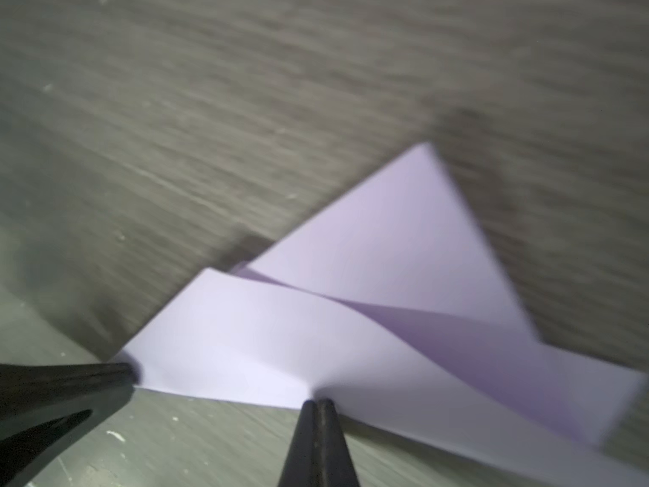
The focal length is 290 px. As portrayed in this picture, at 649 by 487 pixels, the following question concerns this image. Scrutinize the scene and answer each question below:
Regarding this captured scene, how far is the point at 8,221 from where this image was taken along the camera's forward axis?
0.460ft

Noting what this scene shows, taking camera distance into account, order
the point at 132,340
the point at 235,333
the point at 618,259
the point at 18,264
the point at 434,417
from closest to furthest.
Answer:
the point at 618,259 → the point at 434,417 → the point at 235,333 → the point at 132,340 → the point at 18,264

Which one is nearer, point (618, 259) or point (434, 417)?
point (618, 259)

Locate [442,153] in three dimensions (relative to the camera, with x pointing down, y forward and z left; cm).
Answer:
(-1.8, 6.1, -2.5)

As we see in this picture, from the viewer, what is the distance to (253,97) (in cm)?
7.4

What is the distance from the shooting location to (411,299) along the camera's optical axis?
0.070m

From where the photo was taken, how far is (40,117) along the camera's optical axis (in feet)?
0.356

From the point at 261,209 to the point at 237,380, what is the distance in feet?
0.204

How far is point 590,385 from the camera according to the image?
0.062 meters

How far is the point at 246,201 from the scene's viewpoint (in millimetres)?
83

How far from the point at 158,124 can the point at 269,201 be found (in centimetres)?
4.3

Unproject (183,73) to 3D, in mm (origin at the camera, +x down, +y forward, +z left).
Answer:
(-44, 80, 39)

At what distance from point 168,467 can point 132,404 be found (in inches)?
1.49

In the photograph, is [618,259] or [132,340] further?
[132,340]

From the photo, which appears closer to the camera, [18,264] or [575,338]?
[575,338]

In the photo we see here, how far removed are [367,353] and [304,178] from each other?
48mm

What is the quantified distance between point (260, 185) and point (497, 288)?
6.3cm

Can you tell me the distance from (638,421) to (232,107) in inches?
4.57

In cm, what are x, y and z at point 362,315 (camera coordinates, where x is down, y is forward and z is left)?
(1.8, 7.6, -1.0)

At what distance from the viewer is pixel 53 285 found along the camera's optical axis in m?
0.141

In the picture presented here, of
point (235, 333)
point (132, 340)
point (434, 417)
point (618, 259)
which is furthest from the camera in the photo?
point (132, 340)

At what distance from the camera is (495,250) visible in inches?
2.46

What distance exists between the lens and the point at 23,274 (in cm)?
15.0
